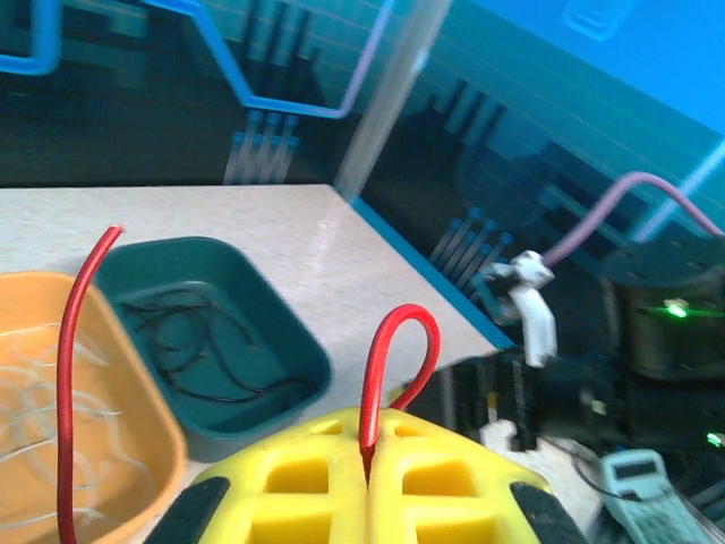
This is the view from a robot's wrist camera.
Input: Tell me if point x=188, y=388 is farther away than point x=130, y=368. Yes or no?
Output: yes
Input: Tell me how far into the scene point x=363, y=359 sits, measured from the camera. Answer in inches. Round it. Tell me briefly.
Output: It's about 22 inches away.
Input: Estimate the true distance between point x=363, y=359 and point x=205, y=186. Answer in inches. Round it. Tell me briefly.
Output: That's roughly 16 inches.
Input: what depth is point x=205, y=186 at
Answer in inches. Round it. Tell me briefly.
Output: 29 inches.
